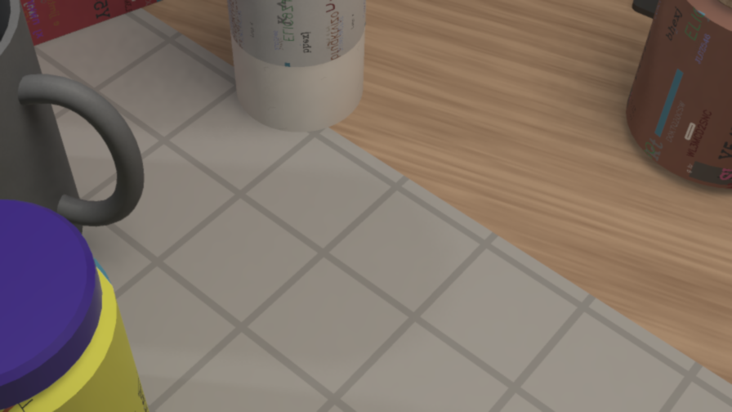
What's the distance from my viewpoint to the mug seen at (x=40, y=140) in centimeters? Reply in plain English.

Relative to the camera, the mug seen at (x=40, y=140) sits at a depth of 36 cm.

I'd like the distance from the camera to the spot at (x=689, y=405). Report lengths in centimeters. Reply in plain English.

The distance from the camera to the spot at (x=689, y=405) is 38 cm.

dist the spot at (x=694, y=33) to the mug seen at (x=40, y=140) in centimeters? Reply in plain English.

From the spot at (x=694, y=33) to the mug seen at (x=40, y=140) it is 25 cm.

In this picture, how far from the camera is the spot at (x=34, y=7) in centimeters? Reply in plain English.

The spot at (x=34, y=7) is at a depth of 48 cm.

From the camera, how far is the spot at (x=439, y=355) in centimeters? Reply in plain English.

In this image, the depth of the spot at (x=439, y=355) is roughly 39 cm.

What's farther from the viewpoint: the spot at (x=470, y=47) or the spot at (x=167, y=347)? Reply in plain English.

Ranking the spot at (x=470, y=47) and the spot at (x=167, y=347) by depth, the farther comes out as the spot at (x=470, y=47).

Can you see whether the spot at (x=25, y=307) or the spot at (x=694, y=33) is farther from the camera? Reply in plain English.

Looking at the spot at (x=25, y=307) and the spot at (x=694, y=33), the one further back is the spot at (x=694, y=33).

